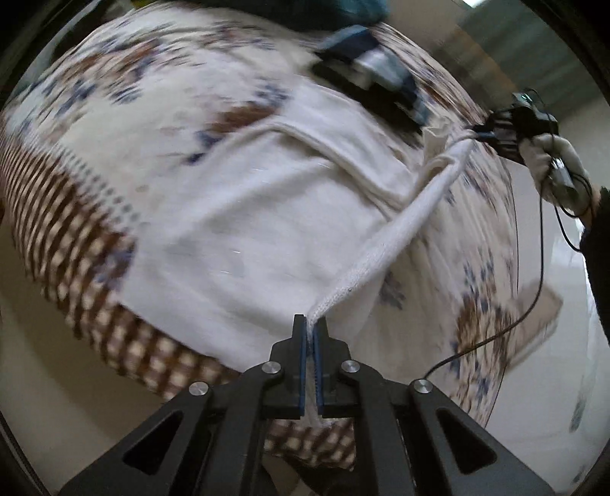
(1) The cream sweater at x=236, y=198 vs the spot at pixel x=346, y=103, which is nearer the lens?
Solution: the cream sweater at x=236, y=198
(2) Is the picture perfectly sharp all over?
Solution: No, parts of it look soft and blurry.
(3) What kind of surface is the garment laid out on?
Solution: A floral and checked bedspread
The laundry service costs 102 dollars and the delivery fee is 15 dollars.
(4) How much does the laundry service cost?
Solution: 102 dollars
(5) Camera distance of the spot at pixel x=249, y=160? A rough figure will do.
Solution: It's roughly 11 in from the lens.
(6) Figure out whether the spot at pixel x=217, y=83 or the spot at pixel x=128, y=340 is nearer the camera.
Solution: Should be the spot at pixel x=128, y=340.
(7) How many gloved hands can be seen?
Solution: One
